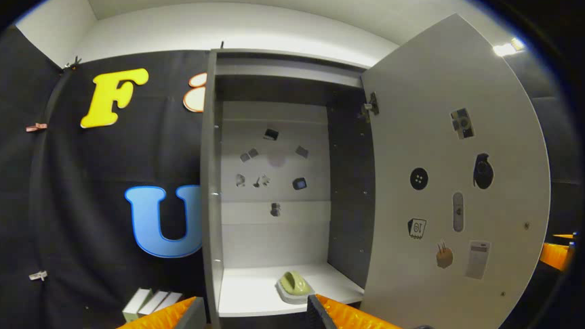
Point 396,302 sits 30.9 centimetres from the camera.
Relative to the camera, point 245,92 sits at a depth of 59.8 centimetres.
Looking at point 417,277 and point 377,52, the camera sits closer to point 417,277.
From the lens, point 344,110 is about 66.3 centimetres away.
